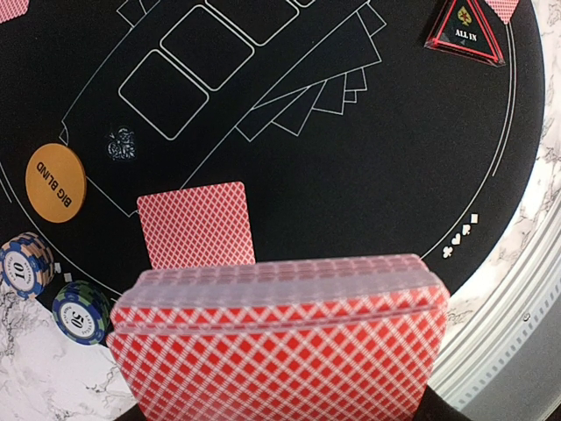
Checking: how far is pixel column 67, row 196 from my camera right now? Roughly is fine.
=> 0.14 m
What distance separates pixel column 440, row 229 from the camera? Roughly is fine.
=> 0.19 m
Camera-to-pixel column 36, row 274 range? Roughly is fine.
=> 0.14 m
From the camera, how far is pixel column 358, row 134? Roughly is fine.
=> 0.16 m
